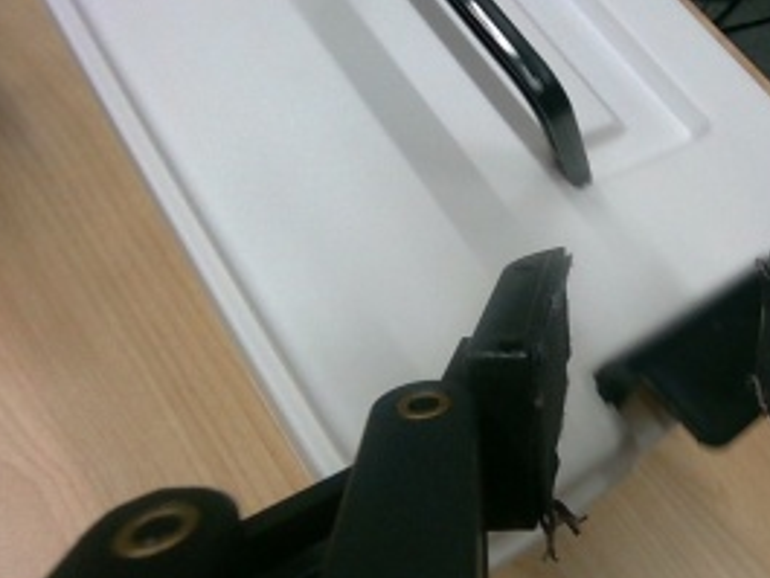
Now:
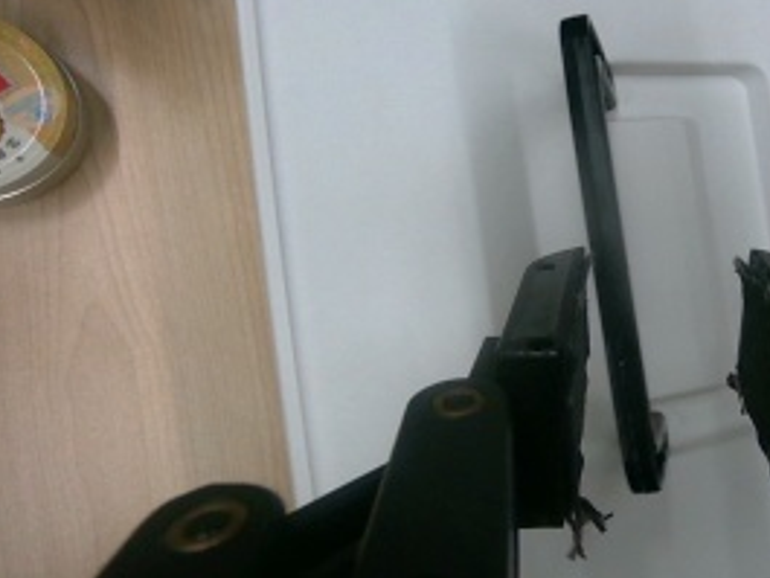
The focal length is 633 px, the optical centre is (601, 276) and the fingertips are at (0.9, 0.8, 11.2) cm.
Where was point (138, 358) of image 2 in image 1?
[48, 490]
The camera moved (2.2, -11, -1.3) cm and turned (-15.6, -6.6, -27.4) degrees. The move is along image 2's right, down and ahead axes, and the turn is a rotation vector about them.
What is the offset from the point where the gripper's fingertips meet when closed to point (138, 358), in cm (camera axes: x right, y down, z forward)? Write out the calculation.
Match in image 1: (48, 490)
Lens distortion: small
With the camera's turn undone = (48, 490) rotated by (15.6, 6.6, 27.4) degrees = (169, 72)
Disparity in y = 72 - 358 = -286 px
Pixels from centre = 72 - 276 = -204 px
Depth = (focal length * move down - pixels from centre * move ahead) / disparity = (633 * (-11) - (-204) * (-1.3)) / (-286) = (-6963 - 265.2) / (-286) = -7228.2 / (-286) = 25.3 cm
Right of the camera ≈ -18.8 cm
Down from the camera ≈ 3.3 cm
From the fingertips = (right, down, depth) - fingertips = (-18.8, 3.3, 25.3) - (0.9, 0.8, 11.2) = (-19.7, 2.5, 14.1) cm
If I closed now, would that point be between the fingertips? no
